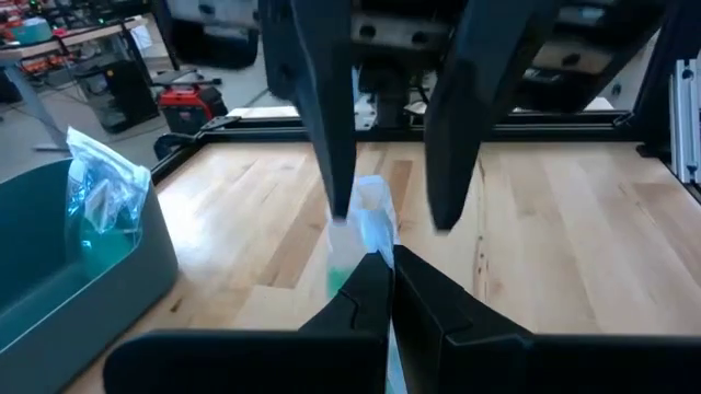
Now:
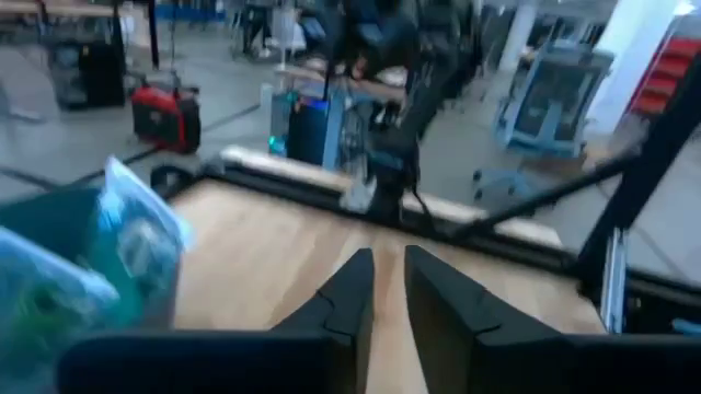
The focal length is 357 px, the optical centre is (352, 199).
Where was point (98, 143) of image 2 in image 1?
[145, 155]
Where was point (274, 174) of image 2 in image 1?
[274, 120]
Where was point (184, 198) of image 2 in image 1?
[188, 164]
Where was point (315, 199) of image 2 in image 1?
hidden
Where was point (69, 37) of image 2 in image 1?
[93, 65]
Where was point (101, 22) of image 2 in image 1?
[115, 40]
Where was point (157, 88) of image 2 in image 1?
[179, 88]
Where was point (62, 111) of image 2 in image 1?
[110, 134]
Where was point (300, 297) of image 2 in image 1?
[306, 226]
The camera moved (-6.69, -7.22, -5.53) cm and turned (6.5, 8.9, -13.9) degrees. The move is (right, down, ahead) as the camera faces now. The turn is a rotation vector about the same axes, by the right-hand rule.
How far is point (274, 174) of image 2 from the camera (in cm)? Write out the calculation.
In image 1: (274, 120)
Lens distortion: small
With the camera's turn undone = (274, 120) rotated by (-6.5, -8.9, 13.9) degrees = (234, 135)
Disparity in x = 234 - 274 = -40 px
Pixels from centre = 234 - 352 = -118 px
Depth = (focal length * move right - pixels from centre * move ahead) / disparity = (357 * (-6.69) - (-118) * (-5.53)) / (-40) = (-2388.33 - 652.54) / (-40) = -3040.87 / (-40) = 76.0 cm
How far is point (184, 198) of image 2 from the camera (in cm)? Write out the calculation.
In image 1: (188, 164)
Lens distortion: small
With the camera's turn undone = (188, 164) rotated by (-6.5, -8.9, 13.9) degrees = (128, 155)
Disparity in x = 128 - 184 = -56 px
Pixels from centre = 128 - 352 = -224 px
Depth = (focal length * move right - pixels from centre * move ahead) / disparity = (357 * (-6.69) - (-224) * (-5.53)) / (-56) = (-2388.33 - 1238.72) / (-56) = -3627.05 / (-56) = 64.8 cm
